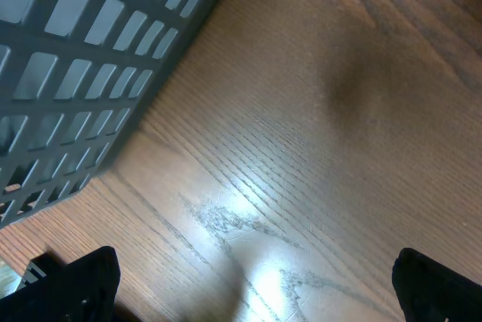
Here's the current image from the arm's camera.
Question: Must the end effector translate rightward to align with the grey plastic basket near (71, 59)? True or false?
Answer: false

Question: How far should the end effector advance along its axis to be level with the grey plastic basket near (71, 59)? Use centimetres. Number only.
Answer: 8.2

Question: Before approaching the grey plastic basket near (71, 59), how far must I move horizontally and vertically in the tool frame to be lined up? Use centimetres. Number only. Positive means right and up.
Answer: [-9.1, 5.5]

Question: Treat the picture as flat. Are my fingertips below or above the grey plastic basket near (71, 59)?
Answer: below

